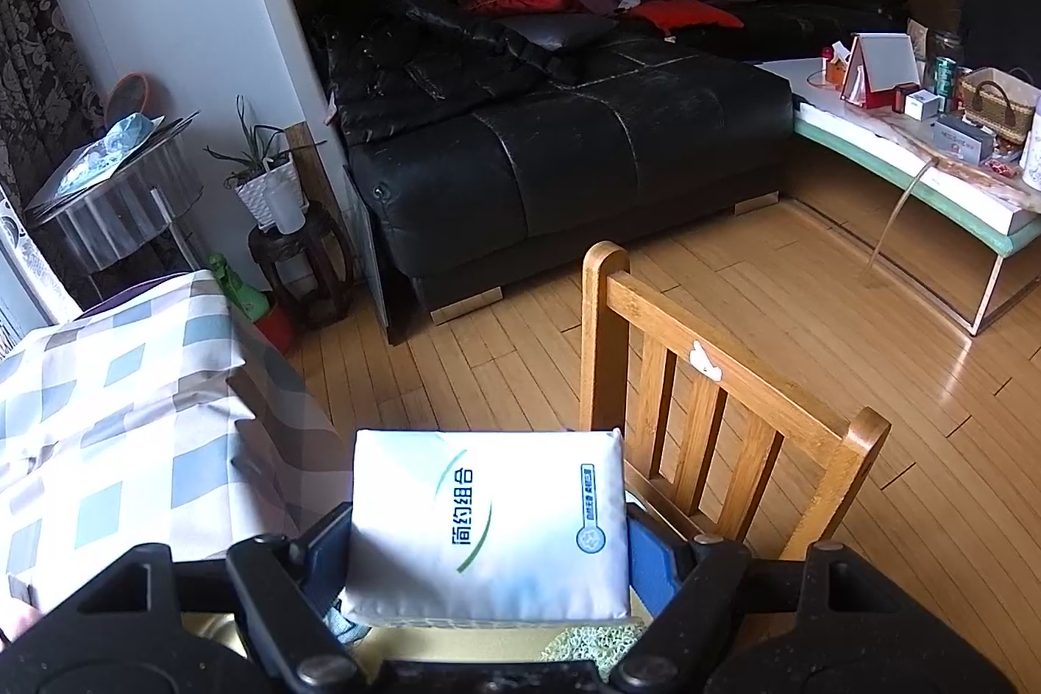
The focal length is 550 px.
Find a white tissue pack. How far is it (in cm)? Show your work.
Location: (474, 529)
Opposite edges: (352, 528), (625, 528)
Apparent span = 625 - 352 = 273 px
Physical span: about 6.1 cm
Distance = focal length * physical span / apparent span = 550 * 6.1 / 273 = 12.3 cm
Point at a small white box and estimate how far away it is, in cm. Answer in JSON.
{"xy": [924, 104], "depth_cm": 78.2}
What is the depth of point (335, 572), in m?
0.11
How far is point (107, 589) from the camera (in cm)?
6.8
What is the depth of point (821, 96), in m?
1.02
